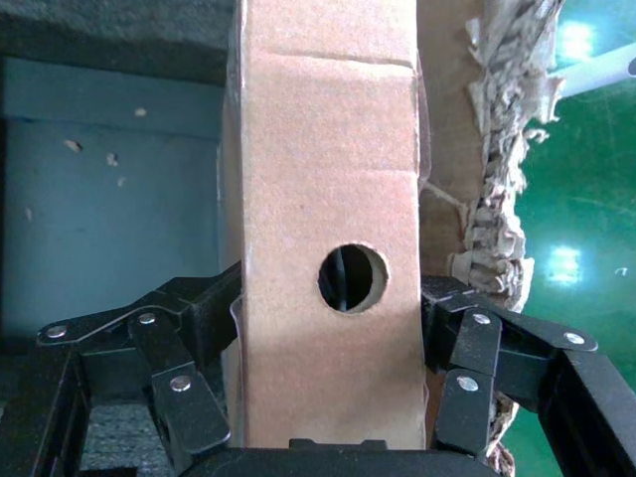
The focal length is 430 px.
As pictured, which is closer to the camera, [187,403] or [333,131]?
[187,403]

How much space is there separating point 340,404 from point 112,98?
0.959 feet

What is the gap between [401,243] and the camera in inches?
4.86

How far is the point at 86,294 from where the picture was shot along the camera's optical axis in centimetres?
33.6

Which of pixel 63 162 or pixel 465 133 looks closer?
pixel 465 133

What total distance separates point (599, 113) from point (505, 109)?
126.1 centimetres

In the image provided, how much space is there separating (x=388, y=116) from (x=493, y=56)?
0.203ft

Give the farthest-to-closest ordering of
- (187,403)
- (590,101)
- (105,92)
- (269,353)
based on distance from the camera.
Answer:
(590,101) → (105,92) → (269,353) → (187,403)

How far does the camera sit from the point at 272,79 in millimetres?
117

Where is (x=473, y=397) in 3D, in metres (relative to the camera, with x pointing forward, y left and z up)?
(0.086, -0.030, -0.031)

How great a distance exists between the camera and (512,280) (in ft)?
0.48

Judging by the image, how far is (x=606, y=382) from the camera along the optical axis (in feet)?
0.30

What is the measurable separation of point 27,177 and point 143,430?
21.2 cm

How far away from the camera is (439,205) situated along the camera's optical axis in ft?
0.57

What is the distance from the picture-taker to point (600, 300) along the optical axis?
126.6cm

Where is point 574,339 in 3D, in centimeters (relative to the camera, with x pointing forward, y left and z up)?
(10.6, -6.1, -2.4)

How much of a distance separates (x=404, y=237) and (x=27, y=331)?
331 millimetres

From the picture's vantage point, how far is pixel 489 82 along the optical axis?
0.516ft

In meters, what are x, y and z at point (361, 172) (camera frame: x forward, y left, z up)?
(0.122, -0.012, 0.018)

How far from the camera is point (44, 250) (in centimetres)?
32.6

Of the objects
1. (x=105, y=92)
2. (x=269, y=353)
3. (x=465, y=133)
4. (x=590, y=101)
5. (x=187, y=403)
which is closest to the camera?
(x=187, y=403)

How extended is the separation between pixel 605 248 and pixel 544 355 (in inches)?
53.53

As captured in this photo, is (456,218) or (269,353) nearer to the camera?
(269,353)
